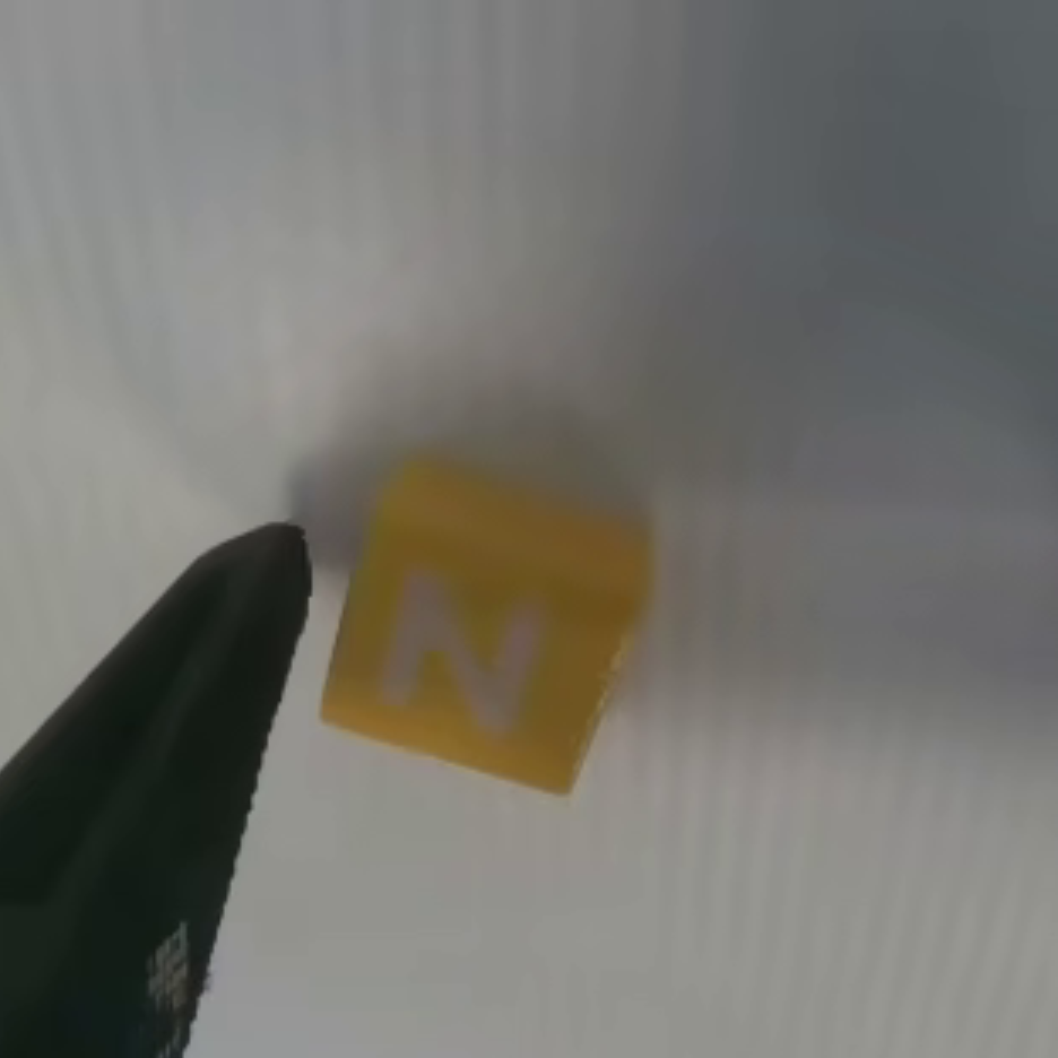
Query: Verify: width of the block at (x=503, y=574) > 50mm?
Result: No
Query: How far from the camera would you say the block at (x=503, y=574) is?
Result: 11.0cm
